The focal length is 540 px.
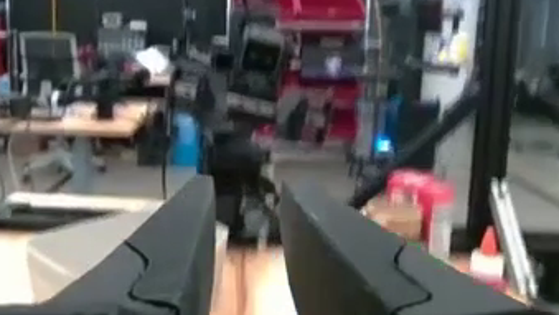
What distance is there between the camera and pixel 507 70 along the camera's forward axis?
760 millimetres

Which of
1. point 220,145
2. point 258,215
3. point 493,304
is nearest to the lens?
point 493,304

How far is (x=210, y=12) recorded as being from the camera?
4.580 meters

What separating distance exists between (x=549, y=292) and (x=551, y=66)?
0.404 metres

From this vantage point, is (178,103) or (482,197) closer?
(178,103)

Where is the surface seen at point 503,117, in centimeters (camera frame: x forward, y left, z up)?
(77.2, -29.9, 5.6)

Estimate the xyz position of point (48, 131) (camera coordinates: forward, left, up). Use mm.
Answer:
(1985, 905, 101)

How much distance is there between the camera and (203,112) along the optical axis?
1.917ft

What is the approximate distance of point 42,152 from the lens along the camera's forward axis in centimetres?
398.2

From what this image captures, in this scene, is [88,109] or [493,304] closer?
[493,304]

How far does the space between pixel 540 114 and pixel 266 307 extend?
0.653 m

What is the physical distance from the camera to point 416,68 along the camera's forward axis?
166.60 inches

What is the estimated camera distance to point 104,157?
4045mm

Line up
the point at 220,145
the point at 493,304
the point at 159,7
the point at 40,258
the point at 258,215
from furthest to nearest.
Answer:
1. the point at 159,7
2. the point at 258,215
3. the point at 220,145
4. the point at 40,258
5. the point at 493,304

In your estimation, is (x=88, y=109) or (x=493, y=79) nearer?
(x=493, y=79)

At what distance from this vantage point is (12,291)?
59.4 cm

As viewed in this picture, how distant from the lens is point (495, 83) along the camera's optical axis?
2.498 ft

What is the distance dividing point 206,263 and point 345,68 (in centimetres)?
446.5

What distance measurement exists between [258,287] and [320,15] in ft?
13.610

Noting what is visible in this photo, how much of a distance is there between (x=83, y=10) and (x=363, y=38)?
8.030ft

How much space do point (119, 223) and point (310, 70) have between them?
4058 millimetres

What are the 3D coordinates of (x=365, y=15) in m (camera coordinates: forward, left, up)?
(4.593, -0.710, 1.209)

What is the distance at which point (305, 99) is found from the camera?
1.971 ft
